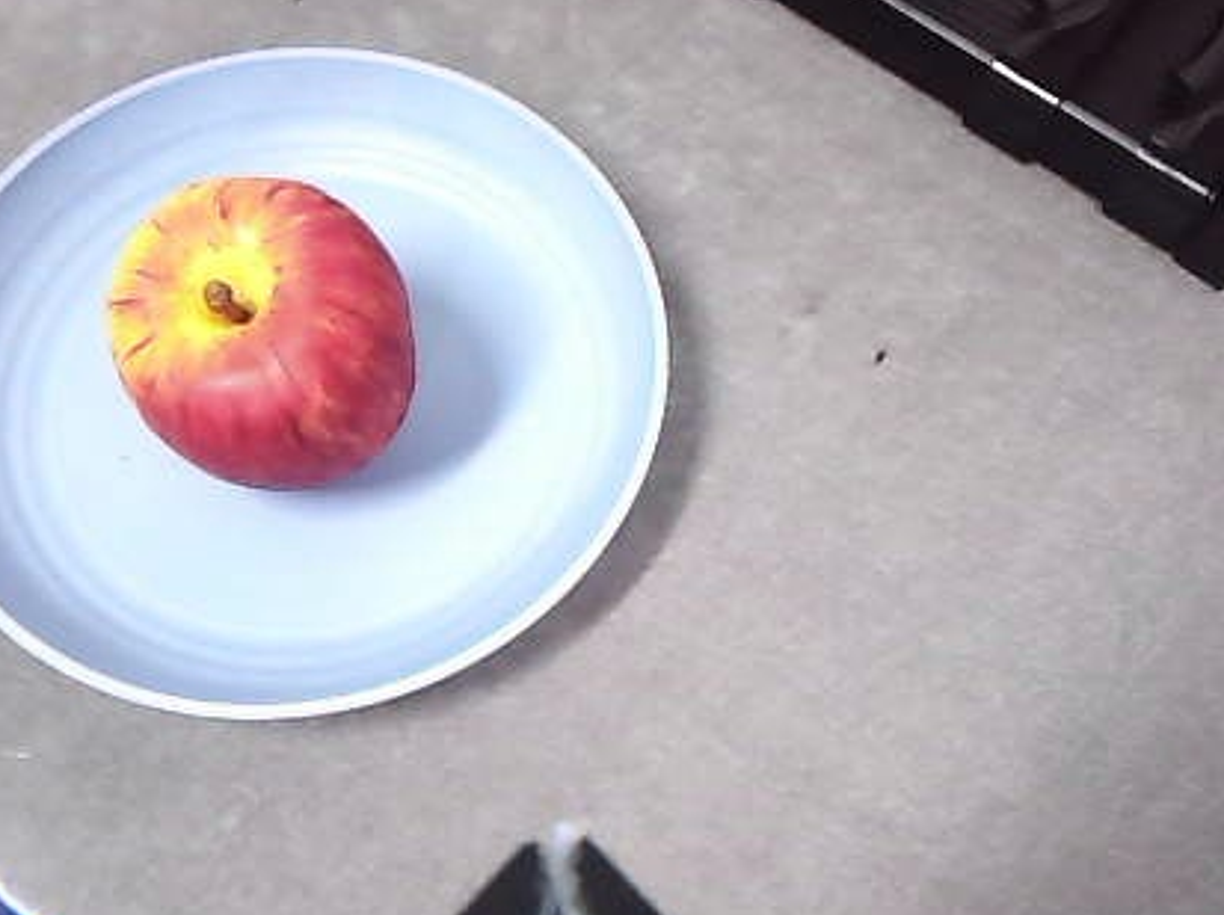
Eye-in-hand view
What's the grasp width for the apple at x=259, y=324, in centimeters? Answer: approx. 7.1 cm
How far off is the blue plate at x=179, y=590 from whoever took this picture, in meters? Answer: approx. 0.349 m
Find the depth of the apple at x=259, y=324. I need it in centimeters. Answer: approx. 30.9 cm
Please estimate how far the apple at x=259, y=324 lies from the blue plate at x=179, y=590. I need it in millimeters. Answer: approx. 79 mm
